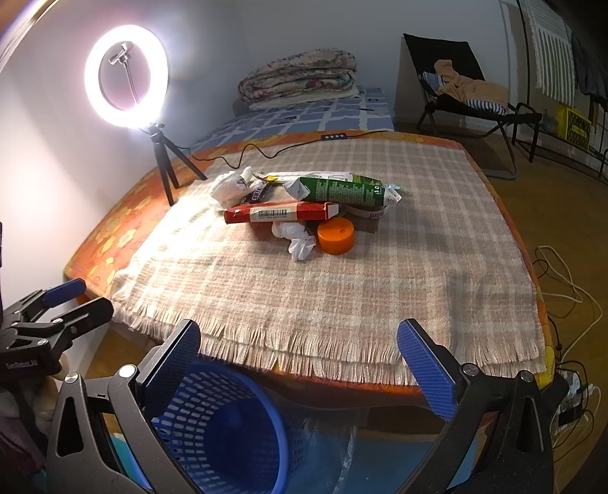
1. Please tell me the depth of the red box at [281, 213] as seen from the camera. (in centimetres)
Roughly 29.0 centimetres from the viewpoint.
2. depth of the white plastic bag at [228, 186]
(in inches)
It's 14.4 inches away.
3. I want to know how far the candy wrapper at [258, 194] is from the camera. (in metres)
Roughly 0.402 metres from the viewpoint.
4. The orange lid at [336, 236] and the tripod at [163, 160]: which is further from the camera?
That's the tripod.
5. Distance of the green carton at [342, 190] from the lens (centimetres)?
It's roughly 27.3 centimetres from the lens.
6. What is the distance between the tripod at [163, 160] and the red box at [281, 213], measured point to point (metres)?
About 0.395 metres, straight-line.
